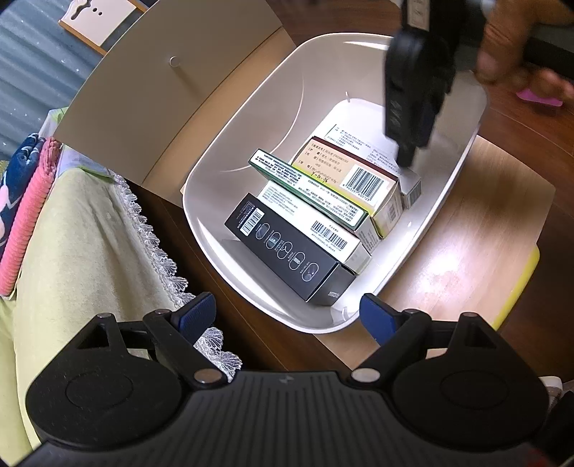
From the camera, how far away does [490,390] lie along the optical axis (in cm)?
4.4

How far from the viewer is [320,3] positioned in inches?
35.79

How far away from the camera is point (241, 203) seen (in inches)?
10.89

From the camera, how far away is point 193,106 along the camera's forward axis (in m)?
0.39

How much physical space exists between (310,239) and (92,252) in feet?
1.18

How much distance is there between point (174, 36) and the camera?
295 millimetres

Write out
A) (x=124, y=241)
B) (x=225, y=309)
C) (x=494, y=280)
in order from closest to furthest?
(x=494, y=280) → (x=124, y=241) → (x=225, y=309)

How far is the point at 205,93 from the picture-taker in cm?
39.0

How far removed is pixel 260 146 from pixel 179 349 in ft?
0.95

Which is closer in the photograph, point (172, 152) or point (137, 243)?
point (172, 152)

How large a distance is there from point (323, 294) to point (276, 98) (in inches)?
9.05

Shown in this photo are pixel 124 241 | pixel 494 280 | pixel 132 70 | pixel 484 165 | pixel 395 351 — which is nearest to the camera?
pixel 395 351

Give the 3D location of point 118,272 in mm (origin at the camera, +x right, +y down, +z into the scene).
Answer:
(-280, 64, 376)

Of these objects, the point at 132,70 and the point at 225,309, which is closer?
the point at 132,70

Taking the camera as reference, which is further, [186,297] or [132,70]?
[186,297]

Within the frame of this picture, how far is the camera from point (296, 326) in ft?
0.58

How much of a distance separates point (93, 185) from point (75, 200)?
171 mm

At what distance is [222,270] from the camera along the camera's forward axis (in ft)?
0.74

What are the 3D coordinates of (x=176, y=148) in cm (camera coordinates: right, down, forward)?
(-19.3, -14.7, 41.9)

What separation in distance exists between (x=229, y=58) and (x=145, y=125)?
17.8 centimetres

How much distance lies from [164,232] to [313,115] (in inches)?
25.93

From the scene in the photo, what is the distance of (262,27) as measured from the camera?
0.37 m

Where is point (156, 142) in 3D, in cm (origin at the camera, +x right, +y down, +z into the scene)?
(-21.7, -15.0, 38.6)
